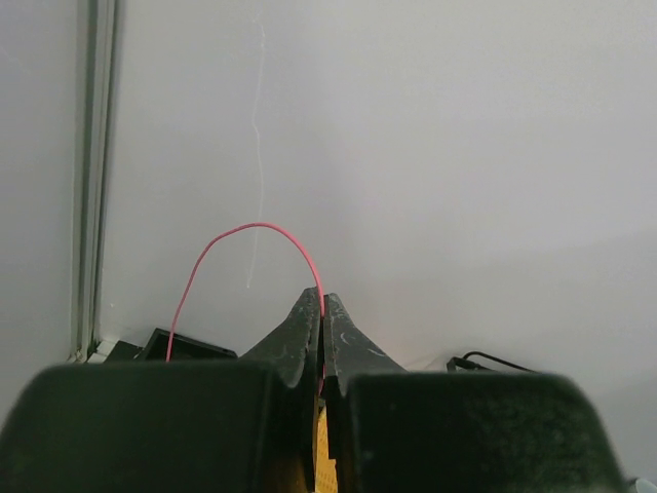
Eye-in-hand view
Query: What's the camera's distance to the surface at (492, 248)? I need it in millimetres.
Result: about 547 millimetres
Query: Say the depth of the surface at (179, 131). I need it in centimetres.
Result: about 48.7 centimetres
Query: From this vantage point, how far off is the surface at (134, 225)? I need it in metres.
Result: about 0.573 metres
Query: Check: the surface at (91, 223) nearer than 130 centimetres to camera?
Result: yes
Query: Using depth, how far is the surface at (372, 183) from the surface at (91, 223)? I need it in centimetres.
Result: about 38.8 centimetres
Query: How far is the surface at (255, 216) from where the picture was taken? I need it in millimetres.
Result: about 547 millimetres
